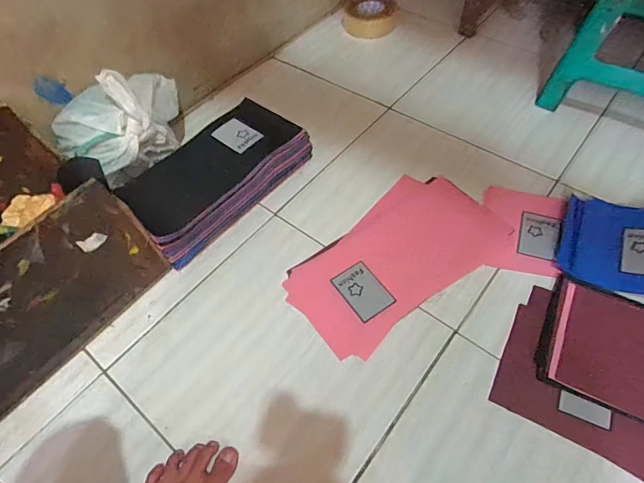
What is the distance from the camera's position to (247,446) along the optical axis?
576mm

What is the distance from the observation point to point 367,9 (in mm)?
1136

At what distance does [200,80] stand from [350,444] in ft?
2.827

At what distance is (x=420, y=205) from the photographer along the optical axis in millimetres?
817

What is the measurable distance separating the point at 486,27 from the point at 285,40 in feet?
1.776

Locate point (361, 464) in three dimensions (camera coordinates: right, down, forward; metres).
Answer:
(0.053, 0.303, 0.557)

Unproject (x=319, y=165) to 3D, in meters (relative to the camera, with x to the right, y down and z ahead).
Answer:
(-0.004, -0.162, 0.877)

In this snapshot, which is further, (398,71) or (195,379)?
(398,71)

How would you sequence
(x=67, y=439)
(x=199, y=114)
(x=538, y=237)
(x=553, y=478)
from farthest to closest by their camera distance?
(x=199, y=114) > (x=538, y=237) > (x=67, y=439) > (x=553, y=478)

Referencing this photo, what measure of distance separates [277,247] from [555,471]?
0.532 meters

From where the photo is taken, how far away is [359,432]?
58.0 cm

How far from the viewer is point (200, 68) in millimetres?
977

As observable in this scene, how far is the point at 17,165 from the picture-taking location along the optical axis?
74.1cm

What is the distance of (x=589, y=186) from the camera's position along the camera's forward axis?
2.647 feet

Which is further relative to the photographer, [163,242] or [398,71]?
[398,71]

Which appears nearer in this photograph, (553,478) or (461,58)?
(553,478)

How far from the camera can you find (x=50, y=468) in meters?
0.582

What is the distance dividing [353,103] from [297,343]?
637 mm

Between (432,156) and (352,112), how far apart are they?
0.234 metres

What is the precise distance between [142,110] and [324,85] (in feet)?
1.660

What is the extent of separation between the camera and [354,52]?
44.02 inches

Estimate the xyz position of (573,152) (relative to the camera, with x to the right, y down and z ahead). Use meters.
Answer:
(0.529, -0.188, 0.863)

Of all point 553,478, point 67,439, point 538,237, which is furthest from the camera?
point 538,237
